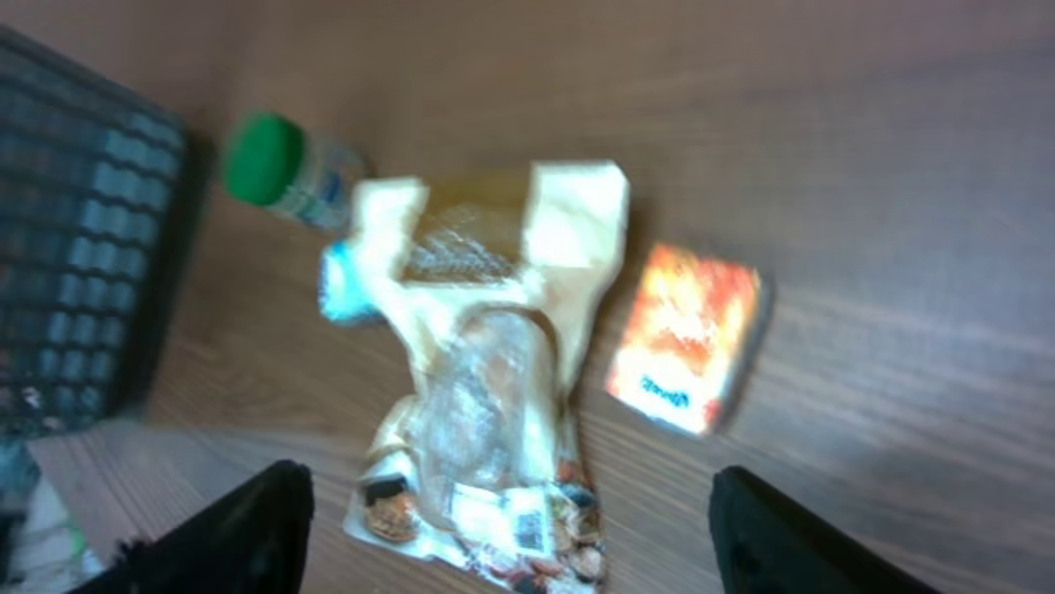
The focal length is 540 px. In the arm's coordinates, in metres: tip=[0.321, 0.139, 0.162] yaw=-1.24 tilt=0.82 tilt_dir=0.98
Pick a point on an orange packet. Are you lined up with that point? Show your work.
Orange packet: at (701, 304)
Going straight down, the gripper lands at: (734, 437)
Error right in the image ≈ -0.005 m
Error up in the image ≈ 0.058 m
Image right, in the arm's axes = (cos(yaw), sin(yaw)) = (cos(-1.24), sin(-1.24)) = (0.325, -0.946)
Image up, in the arm's axes = (-sin(yaw), cos(yaw)) = (0.946, 0.325)
Move = error right * image right + error up * image up = -0.005 * (0.325, -0.946) + 0.058 * (0.946, 0.325) = (0.053, 0.024) m
New position = tip + move = (0.321, 0.139) + (0.053, 0.024) = (0.374, 0.163) m
Length of the move = sqrt(0.053^2 + 0.024^2) = 0.058 m
Lined up (within 0.02 m)? 0.058 >= 0.02, so no
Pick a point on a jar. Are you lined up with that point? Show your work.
Jar: at (294, 172)
Going straight down, the gripper lands at: (734, 437)
Error right in the image ≈ -0.260 m
Error up in the image ≈ 0.164 m
Image right, in the arm's axes = (cos(yaw), sin(yaw)) = (cos(-1.24), sin(-1.24)) = (0.325, -0.946)
Image up, in the arm's axes = (-sin(yaw), cos(yaw)) = (0.946, 0.325)
Move = error right * image right + error up * image up = -0.260 * (0.325, -0.946) + 0.164 * (0.946, 0.325) = (0.071, 0.299) m
New position = tip + move = (0.321, 0.139) + (0.071, 0.299) = (0.392, 0.438) m
Length of the move = sqrt(0.071^2 + 0.299^2) = 0.307 m
Lined up (within 0.02 m)? 0.307 >= 0.02, so no
